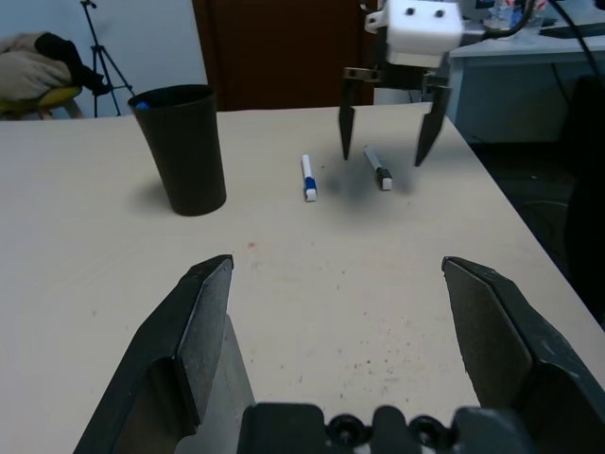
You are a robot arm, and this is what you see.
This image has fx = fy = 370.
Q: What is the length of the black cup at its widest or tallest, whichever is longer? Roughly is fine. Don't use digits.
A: Thirteen centimetres.
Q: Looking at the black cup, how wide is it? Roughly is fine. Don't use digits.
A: Six centimetres.
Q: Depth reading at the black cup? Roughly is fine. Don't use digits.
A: Thirty-two centimetres.
